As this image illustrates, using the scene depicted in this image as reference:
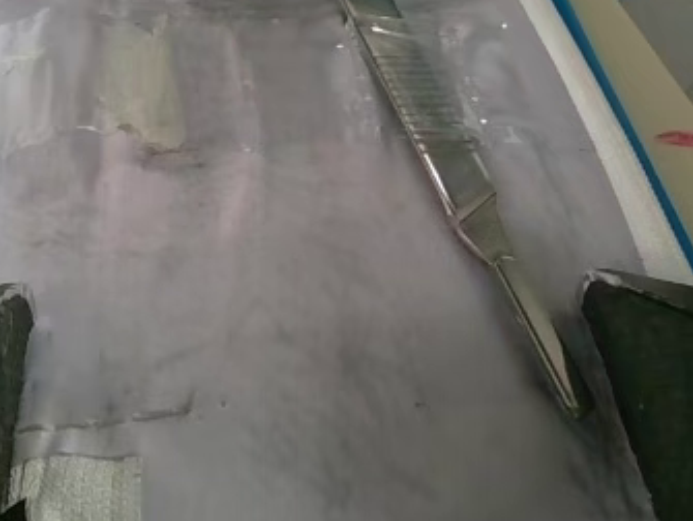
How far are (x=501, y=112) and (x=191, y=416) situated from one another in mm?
66

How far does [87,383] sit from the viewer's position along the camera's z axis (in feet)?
0.307

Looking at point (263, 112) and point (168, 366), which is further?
point (263, 112)

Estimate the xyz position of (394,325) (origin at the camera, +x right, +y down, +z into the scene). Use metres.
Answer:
(0.006, 0.008, 0.103)

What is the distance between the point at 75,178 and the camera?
0.109 metres

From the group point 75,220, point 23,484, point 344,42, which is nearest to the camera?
point 23,484

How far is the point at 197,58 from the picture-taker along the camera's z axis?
126mm

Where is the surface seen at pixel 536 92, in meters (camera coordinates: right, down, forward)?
(0.028, -0.026, 0.128)

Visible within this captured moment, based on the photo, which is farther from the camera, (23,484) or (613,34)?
(613,34)

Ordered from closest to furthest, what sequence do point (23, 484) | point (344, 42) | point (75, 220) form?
point (23, 484)
point (75, 220)
point (344, 42)

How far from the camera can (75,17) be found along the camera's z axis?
0.129 metres

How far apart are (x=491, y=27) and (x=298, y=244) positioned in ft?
0.183

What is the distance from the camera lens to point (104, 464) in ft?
0.284

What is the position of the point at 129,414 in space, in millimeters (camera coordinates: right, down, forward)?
(-25, 18, 92)

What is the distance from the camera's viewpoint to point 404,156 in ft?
0.390

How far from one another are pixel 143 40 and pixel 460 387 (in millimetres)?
73

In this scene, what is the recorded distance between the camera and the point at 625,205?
0.116 metres

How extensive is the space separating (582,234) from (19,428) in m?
0.074

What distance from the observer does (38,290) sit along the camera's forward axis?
9.9 cm

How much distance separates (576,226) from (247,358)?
47mm

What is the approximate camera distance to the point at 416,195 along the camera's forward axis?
0.377ft

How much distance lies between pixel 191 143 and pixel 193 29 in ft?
0.087

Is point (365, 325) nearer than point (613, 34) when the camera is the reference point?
Yes
